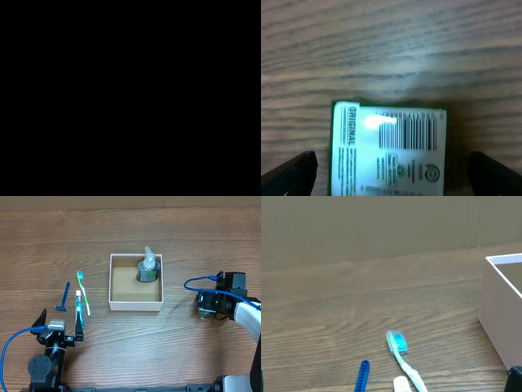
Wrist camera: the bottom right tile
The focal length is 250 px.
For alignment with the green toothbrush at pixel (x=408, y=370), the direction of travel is right.
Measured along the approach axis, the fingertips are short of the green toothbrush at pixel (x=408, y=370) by 148 mm.
